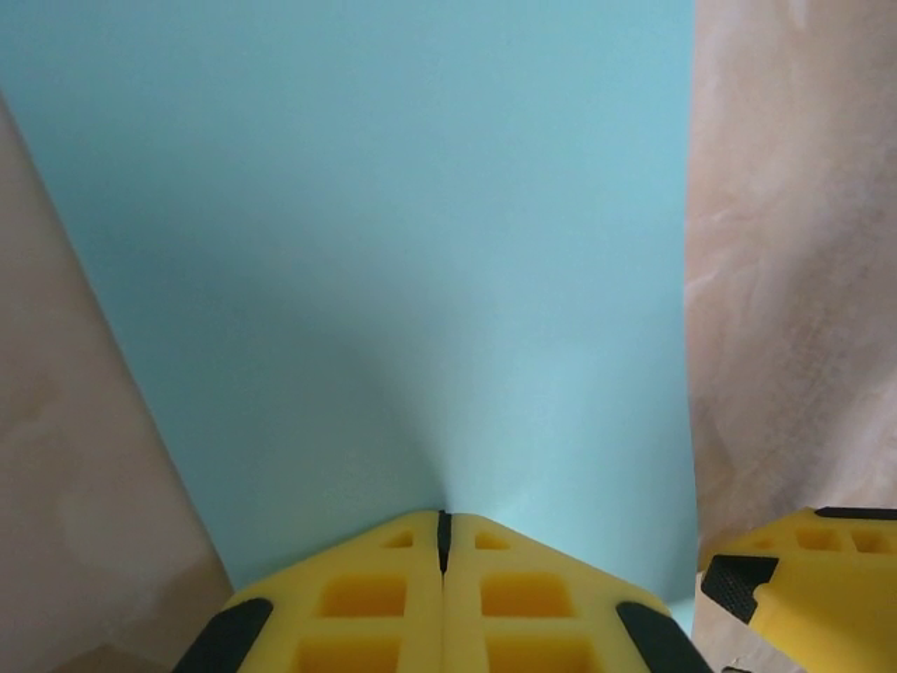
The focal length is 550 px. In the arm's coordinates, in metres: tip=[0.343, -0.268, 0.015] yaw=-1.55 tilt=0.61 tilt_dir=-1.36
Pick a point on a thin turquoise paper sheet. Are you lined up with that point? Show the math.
Thin turquoise paper sheet: at (379, 232)
Where the gripper would land if lowered straight down: (438, 536)
Error right in the image ≈ -0.010 m
Error up in the image ≈ 0.053 m
Image right, in the arm's axes = (cos(yaw), sin(yaw)) = (cos(-1.55), sin(-1.55)) = (0.021, -1.000)
Image up, in the arm's axes = (-sin(yaw), cos(yaw)) = (1.000, 0.021)
Move = error right · image right + error up · image up = -0.010 · (0.021, -1.000) + 0.053 · (1.000, 0.021) = (0.053, 0.011) m
Goal = tip + move = (0.343, -0.268) + (0.053, 0.011) = (0.396, -0.257) m
Distance to move = √(0.053² + 0.011²) = 0.054 m
Lined up (within 0.02 m)? 0.054 ≥ 0.02, so no
